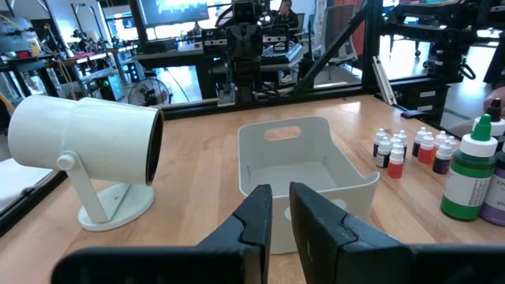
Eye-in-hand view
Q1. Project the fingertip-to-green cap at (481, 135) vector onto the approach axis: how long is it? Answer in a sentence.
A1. The approach-axis offset between the TCP and the green cap at (481, 135) is 139 mm.

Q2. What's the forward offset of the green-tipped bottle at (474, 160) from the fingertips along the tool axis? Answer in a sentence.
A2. The along-axis distance from the fingertips to the green-tipped bottle at (474, 160) works out to 136 mm.

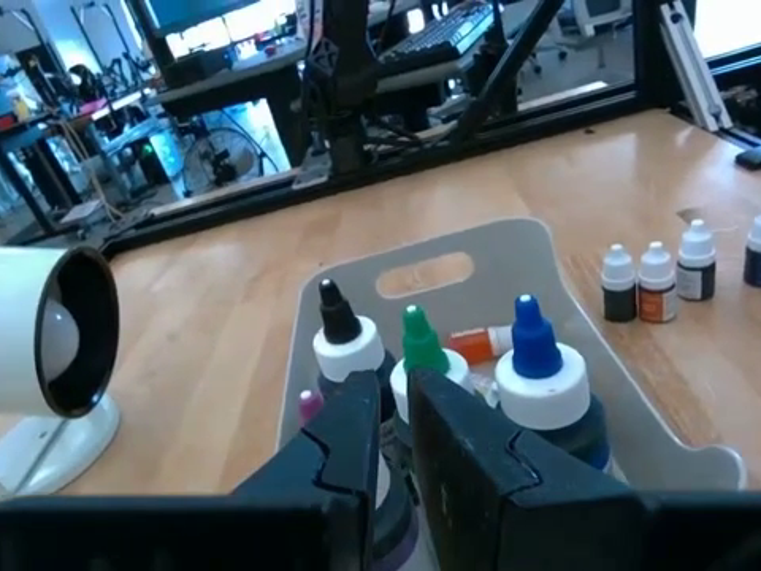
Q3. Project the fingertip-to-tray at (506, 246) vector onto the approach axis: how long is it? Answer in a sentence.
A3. The approach-axis offset between the TCP and the tray at (506, 246) is 176 mm.

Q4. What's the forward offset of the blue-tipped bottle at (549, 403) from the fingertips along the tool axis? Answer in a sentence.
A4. The along-axis distance from the fingertips to the blue-tipped bottle at (549, 403) works out to 35 mm.

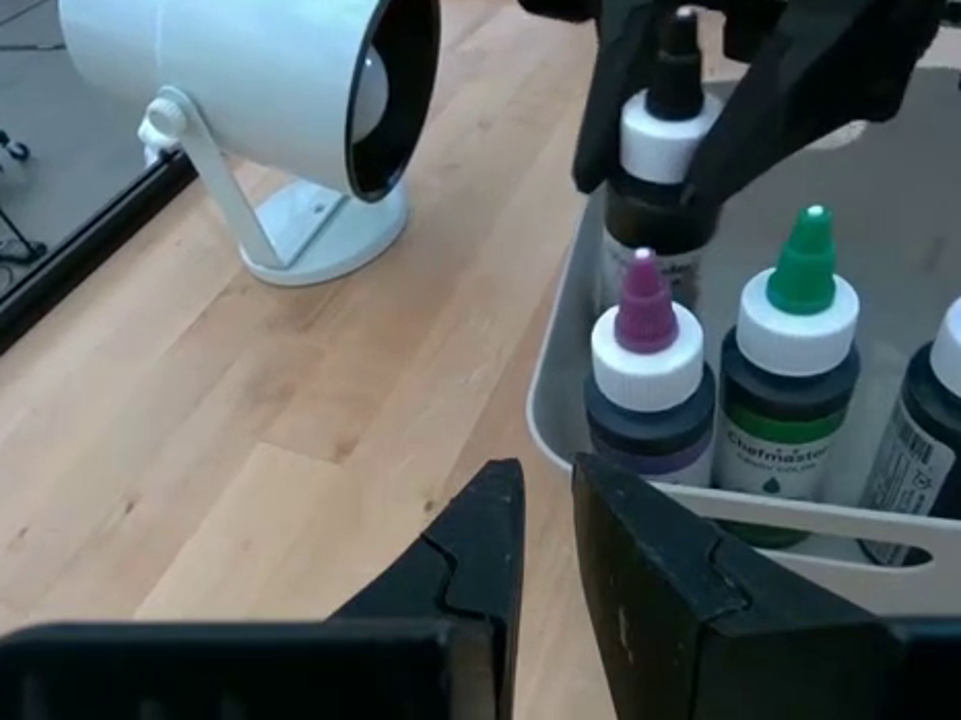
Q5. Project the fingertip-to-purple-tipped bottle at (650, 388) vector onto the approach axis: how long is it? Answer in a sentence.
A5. The approach-axis offset between the TCP and the purple-tipped bottle at (650, 388) is 49 mm.

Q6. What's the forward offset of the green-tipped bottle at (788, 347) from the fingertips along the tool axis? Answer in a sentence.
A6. The along-axis distance from the fingertips to the green-tipped bottle at (788, 347) works out to 50 mm.

